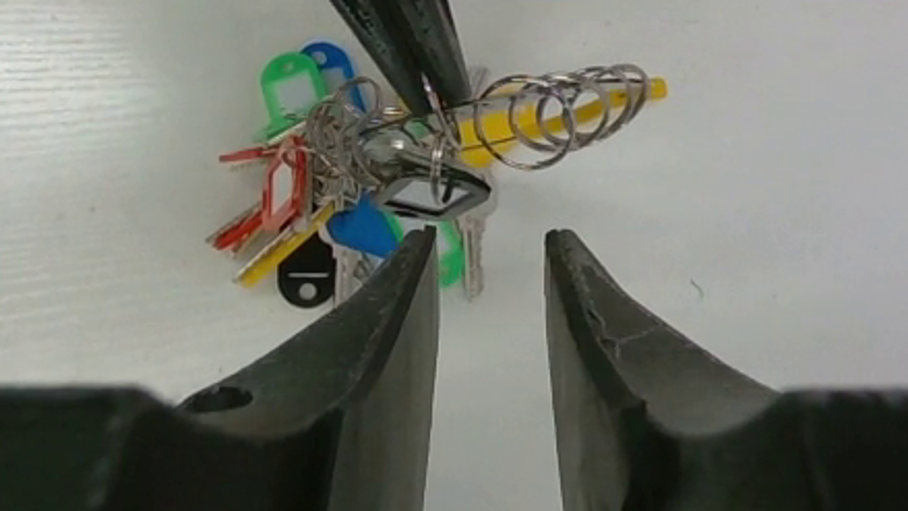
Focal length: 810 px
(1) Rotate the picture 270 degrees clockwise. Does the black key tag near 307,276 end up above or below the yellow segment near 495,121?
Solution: Below.
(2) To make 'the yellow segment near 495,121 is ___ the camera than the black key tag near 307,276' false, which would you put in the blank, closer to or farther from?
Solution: Farther from.
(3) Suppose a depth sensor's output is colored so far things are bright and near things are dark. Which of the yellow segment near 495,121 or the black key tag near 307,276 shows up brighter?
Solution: The black key tag.
